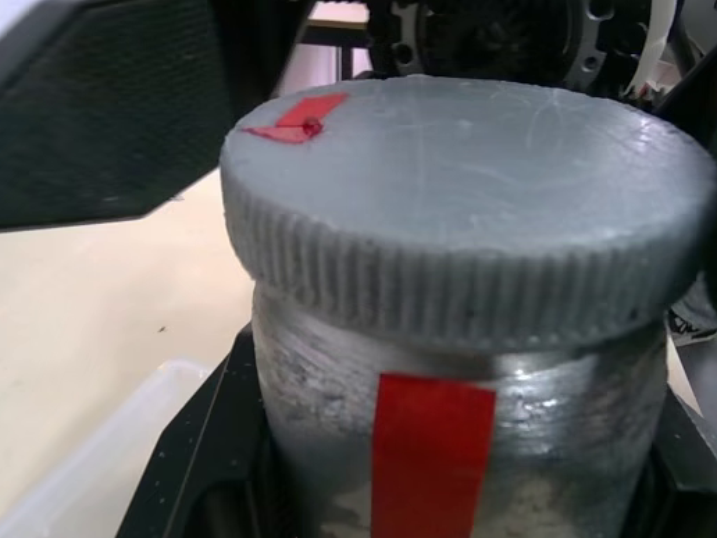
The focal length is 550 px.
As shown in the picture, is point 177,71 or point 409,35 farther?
point 409,35

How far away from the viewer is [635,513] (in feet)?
0.196

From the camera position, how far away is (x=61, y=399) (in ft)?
0.958

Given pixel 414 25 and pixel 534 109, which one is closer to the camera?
pixel 534 109

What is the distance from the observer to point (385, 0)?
100 mm

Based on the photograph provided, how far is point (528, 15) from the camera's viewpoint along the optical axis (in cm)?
9.9

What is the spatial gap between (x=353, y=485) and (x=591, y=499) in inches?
0.99

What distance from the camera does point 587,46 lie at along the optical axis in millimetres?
101

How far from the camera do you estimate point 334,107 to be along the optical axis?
6.5cm

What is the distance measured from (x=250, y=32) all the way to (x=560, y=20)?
0.056 metres

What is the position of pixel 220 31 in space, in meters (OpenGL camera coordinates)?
(-0.021, 0.036, -0.085)

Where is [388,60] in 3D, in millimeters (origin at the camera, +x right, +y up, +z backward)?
(6, 42, -110)

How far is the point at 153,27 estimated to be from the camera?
0.228 feet

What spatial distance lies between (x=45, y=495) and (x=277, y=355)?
0.226m

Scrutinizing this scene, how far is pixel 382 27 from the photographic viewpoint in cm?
10.5

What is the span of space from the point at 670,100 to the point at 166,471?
84mm

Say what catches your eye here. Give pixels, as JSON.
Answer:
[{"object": "jar", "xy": [460, 460]}]
